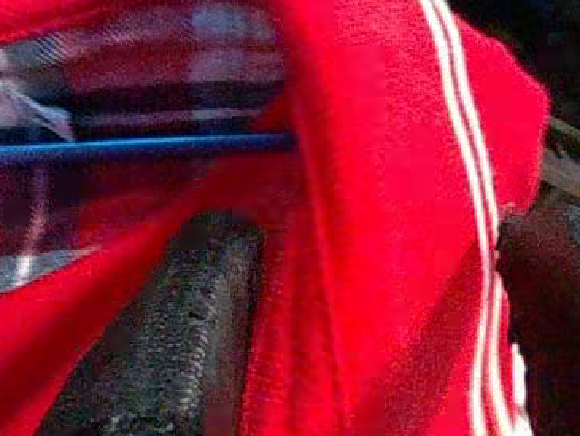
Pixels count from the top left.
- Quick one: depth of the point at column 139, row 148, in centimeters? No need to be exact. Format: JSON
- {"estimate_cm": 12}
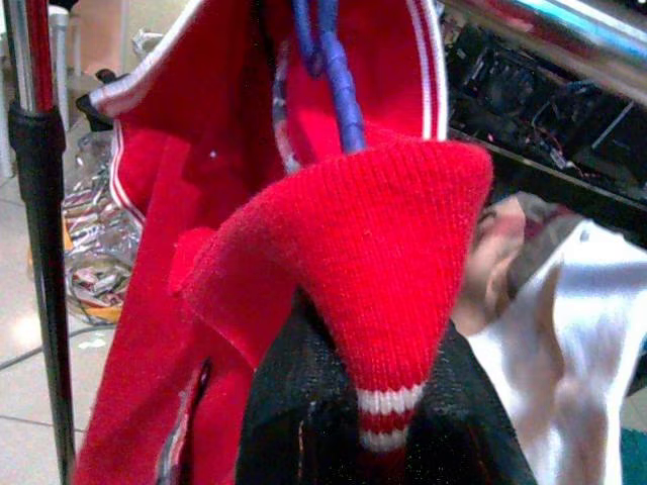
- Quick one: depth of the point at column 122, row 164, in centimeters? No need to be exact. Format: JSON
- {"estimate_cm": 25}
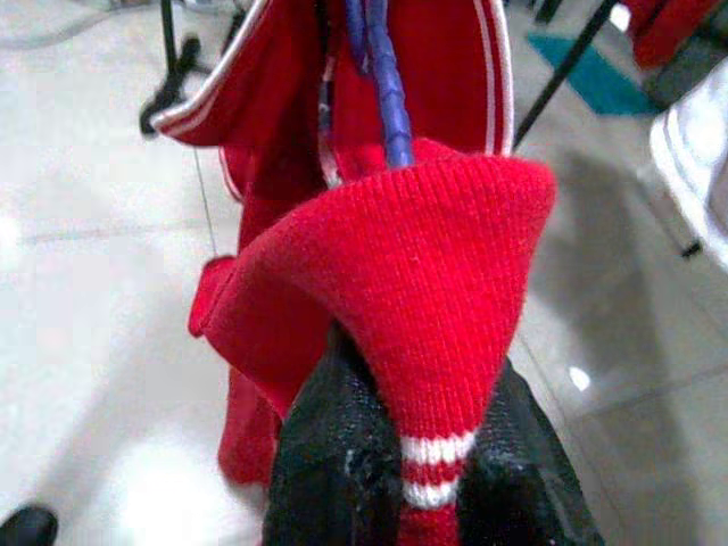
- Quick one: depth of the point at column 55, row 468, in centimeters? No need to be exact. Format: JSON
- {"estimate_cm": 64}
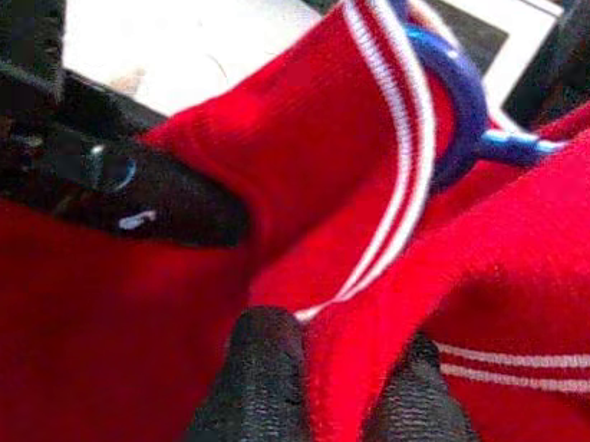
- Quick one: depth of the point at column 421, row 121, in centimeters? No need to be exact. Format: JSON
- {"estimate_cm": 10}
